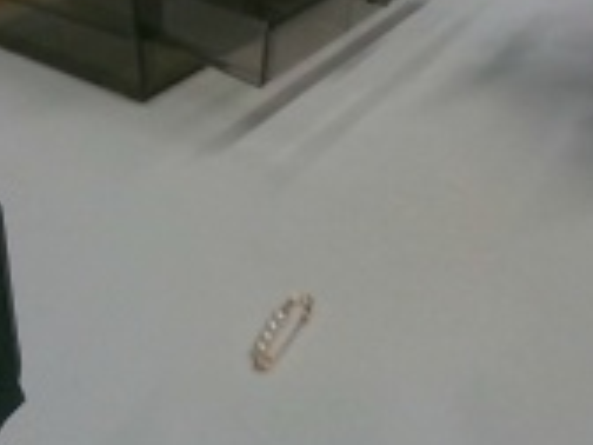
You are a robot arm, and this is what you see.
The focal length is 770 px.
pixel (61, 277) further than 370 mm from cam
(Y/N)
N
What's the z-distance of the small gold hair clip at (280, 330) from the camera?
Approximately 278 mm
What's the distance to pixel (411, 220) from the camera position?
Approximately 332 mm
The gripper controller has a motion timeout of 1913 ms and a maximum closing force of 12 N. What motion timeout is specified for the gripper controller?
The motion timeout is 1913 ms.
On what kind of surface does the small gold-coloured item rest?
The small gold-coloured item rests on a pale, whitish-grey surface.
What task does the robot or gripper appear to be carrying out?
Possibly picking up a small item
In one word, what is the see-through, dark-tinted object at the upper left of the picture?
Container
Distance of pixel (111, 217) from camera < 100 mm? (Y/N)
N
